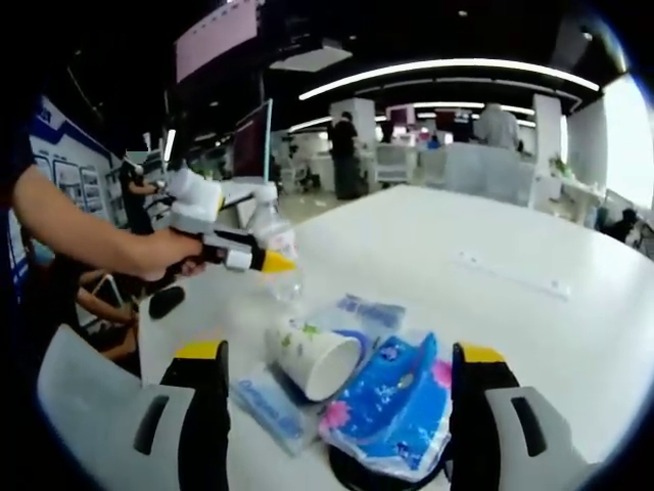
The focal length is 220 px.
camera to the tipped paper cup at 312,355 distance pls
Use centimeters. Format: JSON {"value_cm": 16.6}
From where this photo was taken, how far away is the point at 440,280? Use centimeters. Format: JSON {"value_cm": 34.6}
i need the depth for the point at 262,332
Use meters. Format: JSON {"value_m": 0.287}
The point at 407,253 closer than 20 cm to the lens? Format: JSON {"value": false}
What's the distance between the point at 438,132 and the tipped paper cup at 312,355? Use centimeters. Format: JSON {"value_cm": 358.9}
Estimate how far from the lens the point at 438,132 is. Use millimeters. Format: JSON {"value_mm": 2743}
